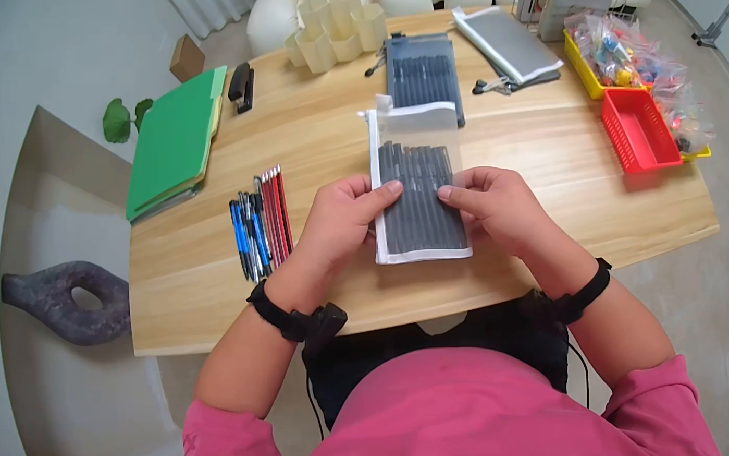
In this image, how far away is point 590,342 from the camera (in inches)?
11.27

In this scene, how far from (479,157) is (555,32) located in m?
0.328

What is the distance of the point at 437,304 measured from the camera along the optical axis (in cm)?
40.5

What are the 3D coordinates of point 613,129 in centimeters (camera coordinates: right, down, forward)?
(40.4, -17.4, 39.8)

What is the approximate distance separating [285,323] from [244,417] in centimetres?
12.5

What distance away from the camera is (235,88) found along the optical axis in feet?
1.815

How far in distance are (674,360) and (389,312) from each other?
369 millimetres

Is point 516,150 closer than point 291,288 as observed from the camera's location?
No

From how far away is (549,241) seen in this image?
0.973ft

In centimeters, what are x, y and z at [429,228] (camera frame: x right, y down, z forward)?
(7.8, 0.0, 38.3)

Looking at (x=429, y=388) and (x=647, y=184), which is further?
(x=647, y=184)

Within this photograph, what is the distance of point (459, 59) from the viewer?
0.516m

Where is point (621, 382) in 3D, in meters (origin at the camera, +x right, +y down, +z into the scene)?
(0.296, 0.182, 0.254)

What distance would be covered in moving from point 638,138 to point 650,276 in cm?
94.8

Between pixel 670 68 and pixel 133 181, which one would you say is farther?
pixel 133 181

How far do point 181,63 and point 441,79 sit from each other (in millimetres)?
1712

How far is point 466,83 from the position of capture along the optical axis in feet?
1.632

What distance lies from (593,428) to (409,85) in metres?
0.540

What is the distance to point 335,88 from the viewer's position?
0.554 meters

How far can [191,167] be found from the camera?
0.534m

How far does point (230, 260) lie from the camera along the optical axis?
0.491m
